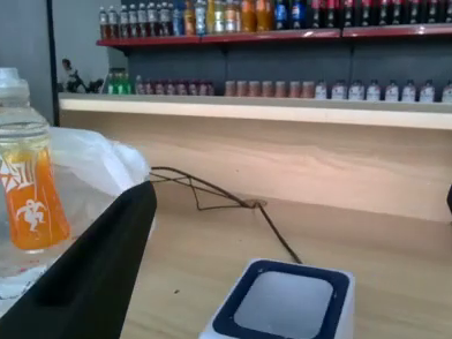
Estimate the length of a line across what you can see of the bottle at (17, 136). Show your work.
Real size ≈ 22.7 cm
Opposite edges: (0, 68), (46, 247)
Apparent size = √((46 - 0)² + (247 - 68)²) = 185 px
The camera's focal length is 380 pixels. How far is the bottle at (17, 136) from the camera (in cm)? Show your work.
Distance = focal length · real size / apparent size = 380 · 22.7 / 185 = 46.6 cm
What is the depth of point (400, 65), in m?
1.943
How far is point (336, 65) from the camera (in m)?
2.055
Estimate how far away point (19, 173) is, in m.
0.471
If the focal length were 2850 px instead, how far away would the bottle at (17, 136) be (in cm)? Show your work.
Distance = focal length · real size / apparent size = 2850 · 22.7 / 185 = 349.7 cm
